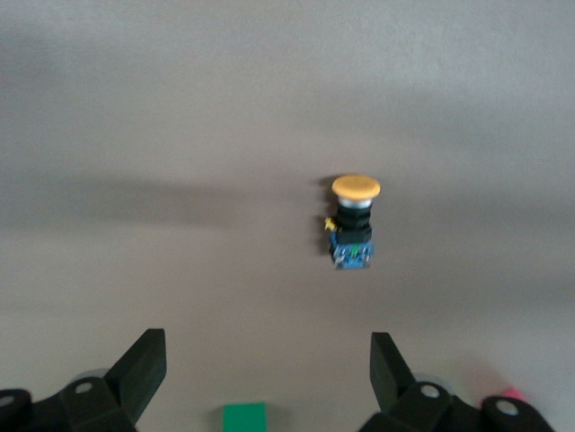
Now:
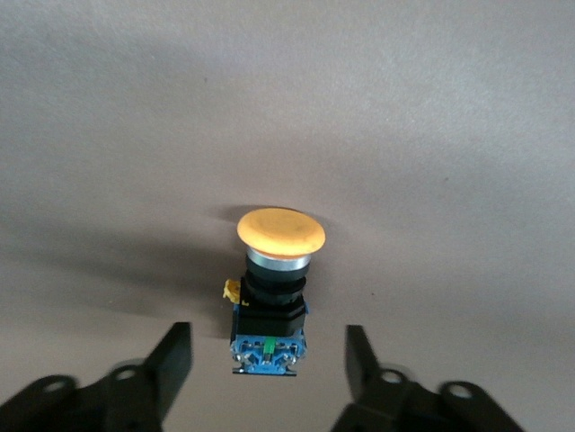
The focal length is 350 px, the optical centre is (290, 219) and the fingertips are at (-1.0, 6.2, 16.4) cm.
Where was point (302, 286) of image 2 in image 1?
[368, 216]
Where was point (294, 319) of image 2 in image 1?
[366, 235]
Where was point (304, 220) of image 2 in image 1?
[368, 180]
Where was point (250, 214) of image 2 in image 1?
[337, 180]
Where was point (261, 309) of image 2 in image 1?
[348, 231]
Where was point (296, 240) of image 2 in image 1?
[364, 190]
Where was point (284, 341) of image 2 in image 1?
[362, 247]
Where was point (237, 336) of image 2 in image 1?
[336, 247]
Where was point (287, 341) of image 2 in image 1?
[363, 247]
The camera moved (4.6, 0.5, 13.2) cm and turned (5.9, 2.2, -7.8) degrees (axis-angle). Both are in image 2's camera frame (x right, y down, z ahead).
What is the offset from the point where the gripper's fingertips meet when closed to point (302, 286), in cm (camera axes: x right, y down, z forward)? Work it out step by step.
In image 1: (368, 216)
Lens distortion: small
Without the rotation = (368, 216) rotated by (-5.9, -2.2, 7.8) degrees = (352, 262)
Disparity in x = 352 − 302 = 50 px
Pixels from centre = 352 − 290 = 62 px
Depth = (focal length × move right − pixels from centre × move ahead) / disparity = (350 × 4.6 − 62 × 13.2) / 50 = (1610 − 818.4) / 50 = 791.6 / 50 = 15.8 cm
Right of the camera = (x − centre x) × depth / focal length = (302 − 290) × 15.8 / 350 = 0.5 cm
Down from the camera = (y − centre y) × depth / focal length = (286 − 219) × 15.8 / 350 = 3.0 cm
From the fingertips = (right, down, depth) − fingertips = (0.5, 3.0, 15.8) − (-1.0, 6.2, 16.4) = (1.5, -3.2, -0.6) cm
If I closed now, would that point be between the fingertips? no
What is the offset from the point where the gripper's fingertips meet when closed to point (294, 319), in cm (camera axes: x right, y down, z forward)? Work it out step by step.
In image 1: (366, 235)
Lens distortion: small
Without the rotation = (366, 235) rotated by (-5.9, -2.2, 7.8) degrees = (348, 280)
Disparity in x = 348 − 294 = 54 px
Pixels from centre = 348 − 290 = 58 px
Depth = (focal length × move right − pixels from centre × move ahead) / disparity = (350 × 4.6 − 58 × 13.2) / 54 = (1610 − 765.6) / 54 = 844.4 / 54 = 15.6 cm
Right of the camera = (x − centre x) × depth / focal length = (294 − 290) × 15.6 / 350 = 0.2 cm
Down from the camera = (y − centre y) × depth / focal length = (319 − 219) × 15.6 / 350 = 4.5 cm
From the fingertips = (right, down, depth) − fingertips = (0.2, 4.5, 15.6) − (-1.0, 6.2, 16.4) = (1.2, -1.7, -0.8) cm
If I closed now, would that point be between the fingertips? maybe
